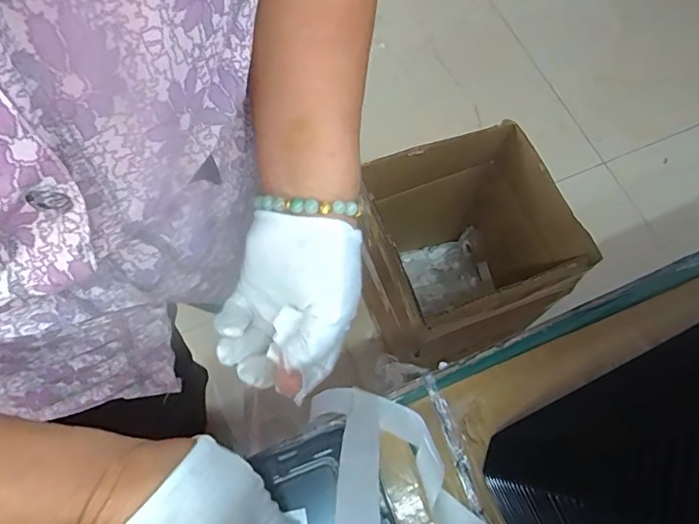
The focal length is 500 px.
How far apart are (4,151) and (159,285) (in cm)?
16.7

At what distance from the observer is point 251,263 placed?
0.338 metres

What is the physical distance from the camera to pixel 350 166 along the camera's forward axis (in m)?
0.309

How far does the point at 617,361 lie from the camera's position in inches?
13.73

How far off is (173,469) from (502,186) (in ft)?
2.377

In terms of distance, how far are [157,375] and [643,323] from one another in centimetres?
39.3

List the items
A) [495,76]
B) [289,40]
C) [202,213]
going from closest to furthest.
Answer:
[289,40]
[202,213]
[495,76]

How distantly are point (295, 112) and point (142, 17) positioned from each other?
131 mm

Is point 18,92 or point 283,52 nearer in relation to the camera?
point 18,92

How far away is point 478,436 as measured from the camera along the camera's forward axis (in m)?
0.342

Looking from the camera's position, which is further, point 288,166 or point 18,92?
point 288,166

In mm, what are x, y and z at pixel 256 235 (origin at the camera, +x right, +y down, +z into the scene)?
(-58, -18, 325)

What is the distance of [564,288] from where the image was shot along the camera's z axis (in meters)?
0.719

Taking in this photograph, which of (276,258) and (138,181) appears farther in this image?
(276,258)

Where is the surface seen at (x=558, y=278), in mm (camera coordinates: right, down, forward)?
(289, 21, 673)

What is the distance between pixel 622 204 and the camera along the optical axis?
1.176m

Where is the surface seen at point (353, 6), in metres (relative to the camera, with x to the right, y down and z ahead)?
(0.003, -0.158, 0.301)

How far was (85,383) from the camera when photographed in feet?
1.366

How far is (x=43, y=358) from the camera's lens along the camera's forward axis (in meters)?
0.359

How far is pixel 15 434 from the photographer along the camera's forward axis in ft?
0.872

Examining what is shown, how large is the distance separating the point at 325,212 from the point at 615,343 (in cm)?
23.3

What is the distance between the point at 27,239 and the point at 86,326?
0.413 feet

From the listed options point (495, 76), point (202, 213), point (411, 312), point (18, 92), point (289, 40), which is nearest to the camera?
point (18, 92)
